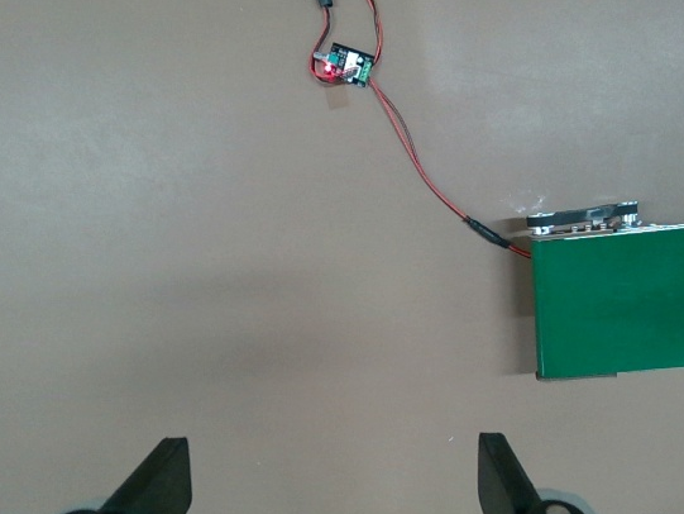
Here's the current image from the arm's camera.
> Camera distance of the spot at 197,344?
It's about 62.2 centimetres away.
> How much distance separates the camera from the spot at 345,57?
Estimated at 53.4 centimetres.
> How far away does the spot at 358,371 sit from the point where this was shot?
Somewhere near 60.4 centimetres.
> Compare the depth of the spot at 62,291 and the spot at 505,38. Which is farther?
The spot at 62,291 is further.
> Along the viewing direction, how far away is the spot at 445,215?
That's 56.1 centimetres.
